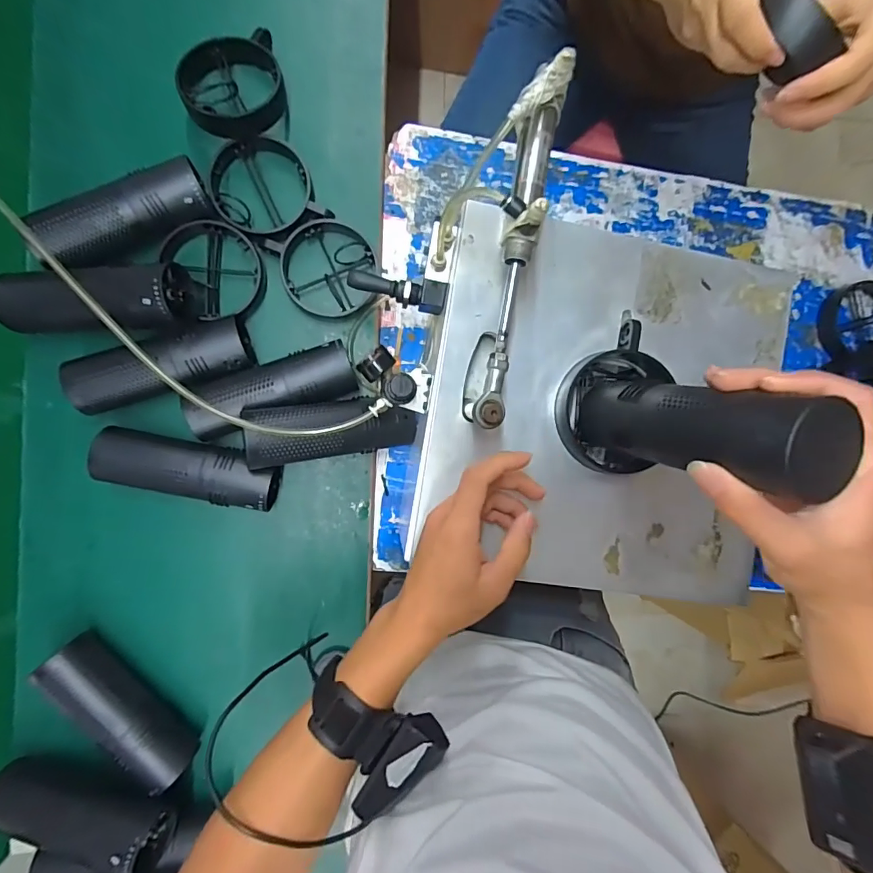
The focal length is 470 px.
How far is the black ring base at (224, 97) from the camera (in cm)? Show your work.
Endpoints: (216, 37), (246, 140)
True size ≈ 10.9 cm
Size in the image = √((246 − 216)² + (140 − 37)²) = 107 px
Distance = focal length × true size ÷ size in the image = 470 × 10.9 ÷ 107 = 47.9 cm
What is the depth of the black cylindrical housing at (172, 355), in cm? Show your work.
Endpoints: (64, 393), (248, 338)
True size ≈ 18.9 cm
Size in the image = √((248 − 64)² + (393 − 338)²) = 192 px
Distance = focal length × true size ÷ size in the image = 470 × 18.9 ÷ 192 = 46.3 cm
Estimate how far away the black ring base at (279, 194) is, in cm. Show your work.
Endpoints: (229, 142), (284, 239)
True size ≈ 11.5 cm
Size in the image = √((284 − 229)² + (239 − 142)²) = 112 px
Distance = focal length × true size ÷ size in the image = 470 × 11.5 ÷ 112 = 48.3 cm
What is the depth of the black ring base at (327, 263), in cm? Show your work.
Endpoints: (329, 218), (329, 320)
True size ≈ 10.8 cm
Size in the image = 320 − 218 = 102 px
Distance = focal length × true size ÷ size in the image = 470 × 10.8 ÷ 102 = 49.8 cm
